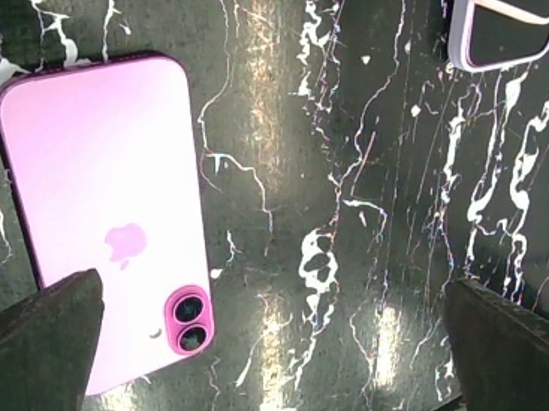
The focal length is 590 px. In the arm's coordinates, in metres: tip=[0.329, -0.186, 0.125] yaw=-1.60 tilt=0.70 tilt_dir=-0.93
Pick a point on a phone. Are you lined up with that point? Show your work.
Phone: at (96, 139)
Spot straight below the gripper: (128, 160)
Offset right in the image ~ -0.012 m
Offset up in the image ~ 0.010 m
Image right, in the arm's axes = (cos(yaw), sin(yaw)) = (cos(-1.60), sin(-1.60)) = (-0.029, -1.000)
Image up, in the arm's axes = (-sin(yaw), cos(yaw)) = (1.000, -0.029)
Move = offset right * image right + offset up * image up = -0.012 * (-0.029, -1.000) + 0.010 * (1.000, -0.029) = (0.010, 0.012) m
Target = tip + move = (0.329, -0.186) + (0.010, 0.012) = (0.339, -0.174) m
Distance to move = sqrt(0.010**2 + 0.012**2) = 0.016 m
Lined up (within 0.02 m)? 0.016 < 0.02, so yes
